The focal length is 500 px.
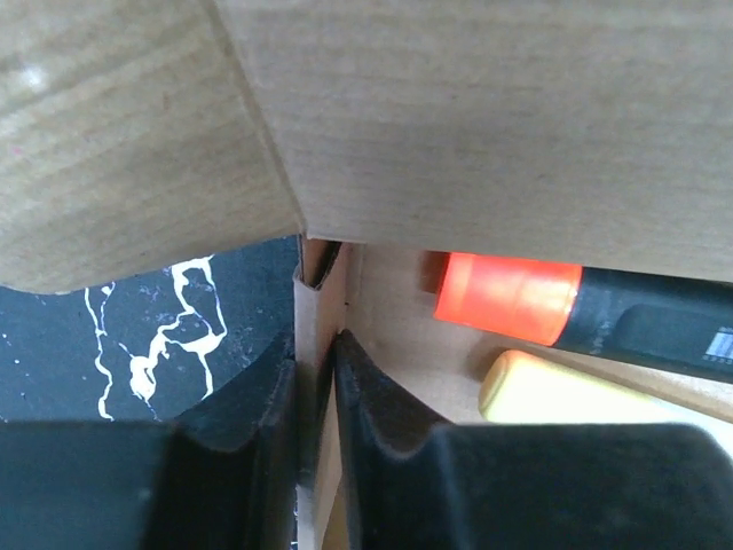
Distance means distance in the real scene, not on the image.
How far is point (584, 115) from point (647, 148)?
0.010 metres

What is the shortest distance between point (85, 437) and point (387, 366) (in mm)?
138

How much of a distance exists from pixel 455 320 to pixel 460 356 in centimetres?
2.6

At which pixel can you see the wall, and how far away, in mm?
(321, 332), 117 mm

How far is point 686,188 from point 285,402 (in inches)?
2.84

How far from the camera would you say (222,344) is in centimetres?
17.4

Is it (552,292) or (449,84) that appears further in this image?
(552,292)

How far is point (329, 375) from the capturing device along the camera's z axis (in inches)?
5.31

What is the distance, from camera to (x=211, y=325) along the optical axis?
0.171 meters

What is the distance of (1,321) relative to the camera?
0.189 metres

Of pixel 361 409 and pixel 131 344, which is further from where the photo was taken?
pixel 131 344

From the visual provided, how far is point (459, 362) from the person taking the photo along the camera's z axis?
0.158 meters

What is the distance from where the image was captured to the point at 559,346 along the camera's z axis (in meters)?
0.134

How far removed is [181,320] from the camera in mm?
173

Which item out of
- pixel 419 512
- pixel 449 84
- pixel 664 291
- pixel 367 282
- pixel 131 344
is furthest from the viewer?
pixel 131 344

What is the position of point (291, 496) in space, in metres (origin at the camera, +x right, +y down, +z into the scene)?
(-0.016, 0.048, 0.106)

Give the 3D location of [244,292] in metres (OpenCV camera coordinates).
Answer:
(-0.041, 0.006, 0.164)

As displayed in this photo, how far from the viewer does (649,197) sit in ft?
0.241
